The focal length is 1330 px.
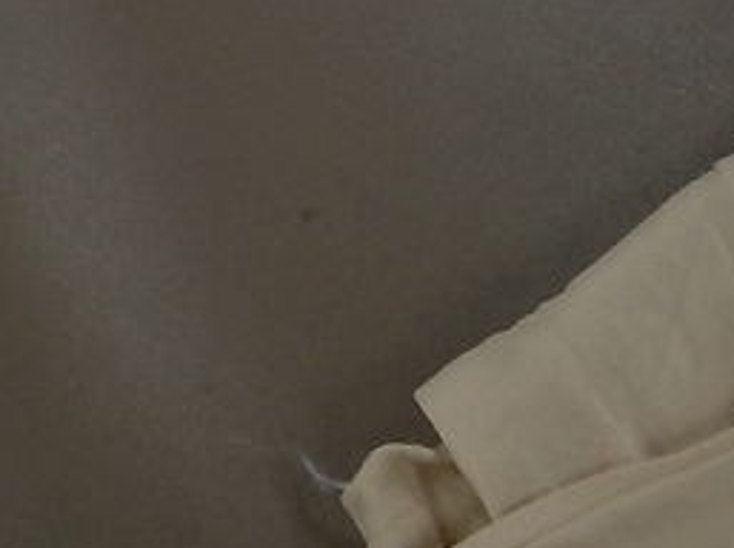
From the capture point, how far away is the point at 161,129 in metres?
0.30

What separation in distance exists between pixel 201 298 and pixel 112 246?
0.97 inches

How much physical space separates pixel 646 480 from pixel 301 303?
0.252ft

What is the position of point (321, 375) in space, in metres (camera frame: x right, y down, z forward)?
(-0.010, 0.021, 0.276)

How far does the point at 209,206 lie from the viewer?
0.29 metres

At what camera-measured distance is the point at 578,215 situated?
0.948 ft

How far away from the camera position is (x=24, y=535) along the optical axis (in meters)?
0.26

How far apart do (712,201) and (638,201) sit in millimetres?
23

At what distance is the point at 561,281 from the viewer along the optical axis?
0.28m

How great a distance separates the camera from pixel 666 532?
24.9 cm

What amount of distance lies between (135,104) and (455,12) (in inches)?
3.05

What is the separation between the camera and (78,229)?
29.4cm

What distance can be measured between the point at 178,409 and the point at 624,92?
119mm

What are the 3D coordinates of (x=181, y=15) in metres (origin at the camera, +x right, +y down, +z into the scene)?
(-0.045, -0.063, 0.319)

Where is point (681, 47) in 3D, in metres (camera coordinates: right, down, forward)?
(0.069, -0.050, 0.305)

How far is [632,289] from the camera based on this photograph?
0.862ft

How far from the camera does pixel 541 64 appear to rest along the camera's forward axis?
12.00 inches

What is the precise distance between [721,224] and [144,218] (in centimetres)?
11.9
